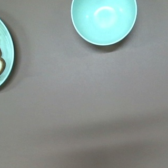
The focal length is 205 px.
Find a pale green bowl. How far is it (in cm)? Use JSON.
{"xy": [103, 13], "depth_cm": 45.3}
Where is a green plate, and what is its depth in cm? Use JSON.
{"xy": [10, 37], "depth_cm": 45.2}
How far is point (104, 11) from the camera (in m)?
0.452
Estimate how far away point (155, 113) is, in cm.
49.4
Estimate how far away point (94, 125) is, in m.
0.504
